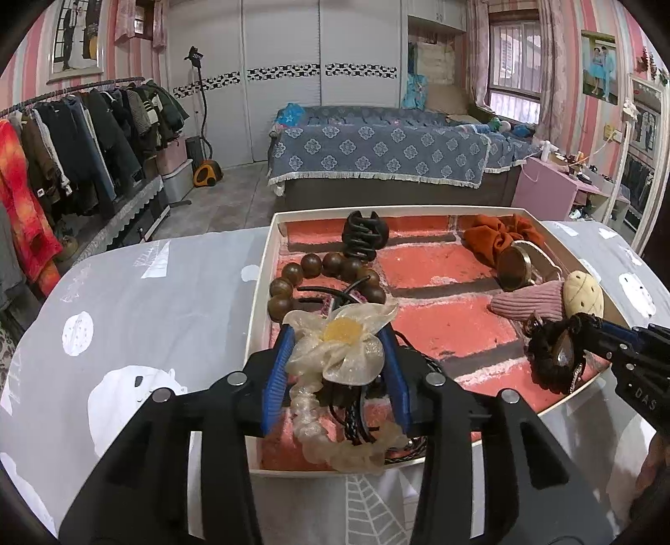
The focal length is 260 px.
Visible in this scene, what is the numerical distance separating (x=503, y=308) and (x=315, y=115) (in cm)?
287.8

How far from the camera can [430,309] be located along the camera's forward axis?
200 mm

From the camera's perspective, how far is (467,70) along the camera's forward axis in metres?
2.323

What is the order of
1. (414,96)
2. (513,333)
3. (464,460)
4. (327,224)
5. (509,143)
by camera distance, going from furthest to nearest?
(414,96) → (509,143) → (327,224) → (513,333) → (464,460)

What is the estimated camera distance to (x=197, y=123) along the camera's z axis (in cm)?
247.2

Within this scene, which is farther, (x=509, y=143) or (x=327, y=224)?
(x=509, y=143)

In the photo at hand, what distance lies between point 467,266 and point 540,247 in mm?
96

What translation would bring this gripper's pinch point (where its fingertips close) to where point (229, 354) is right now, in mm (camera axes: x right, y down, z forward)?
(-75, 28, 37)

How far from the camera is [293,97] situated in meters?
2.623

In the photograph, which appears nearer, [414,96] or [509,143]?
[509,143]

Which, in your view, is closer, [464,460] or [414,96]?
[464,460]

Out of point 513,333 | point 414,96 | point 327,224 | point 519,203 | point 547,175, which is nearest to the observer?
point 513,333

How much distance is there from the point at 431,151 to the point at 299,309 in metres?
1.414

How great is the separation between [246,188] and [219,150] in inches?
39.51

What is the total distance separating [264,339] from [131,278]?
19.9cm

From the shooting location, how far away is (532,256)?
21.4 cm

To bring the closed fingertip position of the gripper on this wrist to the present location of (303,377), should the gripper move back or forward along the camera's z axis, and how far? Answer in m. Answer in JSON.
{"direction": "back", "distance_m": 0.023}

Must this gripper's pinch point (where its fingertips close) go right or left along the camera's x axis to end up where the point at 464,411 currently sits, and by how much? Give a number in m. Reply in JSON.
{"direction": "right", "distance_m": 0.037}

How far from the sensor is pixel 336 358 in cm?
10.6

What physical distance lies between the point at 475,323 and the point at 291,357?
15.4 centimetres

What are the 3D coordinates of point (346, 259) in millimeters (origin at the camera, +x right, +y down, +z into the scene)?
(11, -7, 228)

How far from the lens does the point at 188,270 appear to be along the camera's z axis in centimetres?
24.1

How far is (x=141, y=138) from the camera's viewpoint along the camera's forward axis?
129.6 centimetres

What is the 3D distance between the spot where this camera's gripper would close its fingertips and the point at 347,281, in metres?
0.098

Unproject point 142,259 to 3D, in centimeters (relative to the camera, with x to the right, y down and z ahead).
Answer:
(-24.0, -0.9, 25.9)

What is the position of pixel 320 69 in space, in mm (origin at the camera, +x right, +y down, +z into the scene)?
(-168, -2354, 2442)

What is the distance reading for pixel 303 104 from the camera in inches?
106.34
